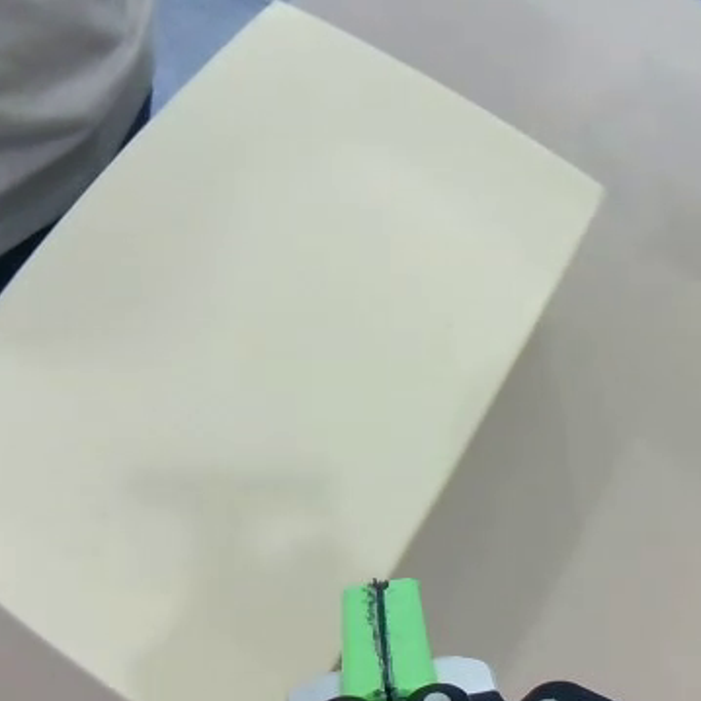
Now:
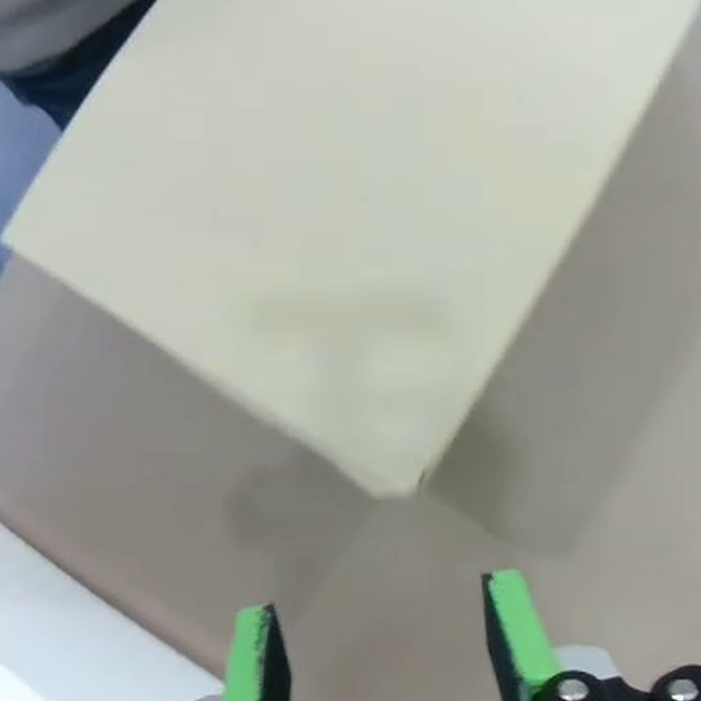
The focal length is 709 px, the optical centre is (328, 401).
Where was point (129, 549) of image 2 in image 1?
out of view
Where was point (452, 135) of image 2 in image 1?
[306, 423]
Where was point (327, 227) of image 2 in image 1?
[179, 512]
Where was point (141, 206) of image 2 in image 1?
[3, 473]
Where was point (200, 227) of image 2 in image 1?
[57, 501]
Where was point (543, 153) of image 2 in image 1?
[396, 440]
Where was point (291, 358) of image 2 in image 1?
[141, 638]
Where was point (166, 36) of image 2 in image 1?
[39, 296]
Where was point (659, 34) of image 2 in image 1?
[522, 310]
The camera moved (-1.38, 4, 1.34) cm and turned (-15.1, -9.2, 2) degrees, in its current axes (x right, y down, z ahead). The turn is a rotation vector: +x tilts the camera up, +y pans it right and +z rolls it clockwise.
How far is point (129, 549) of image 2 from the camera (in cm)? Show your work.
Same point in image 1: out of view, so can't triangulate
Depth by eye ~ 41.6 cm
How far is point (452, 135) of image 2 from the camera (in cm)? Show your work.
Same point in image 1: (306, 423)
Lens distortion: too large to triangulate
Depth by eye ~ 27.7 cm
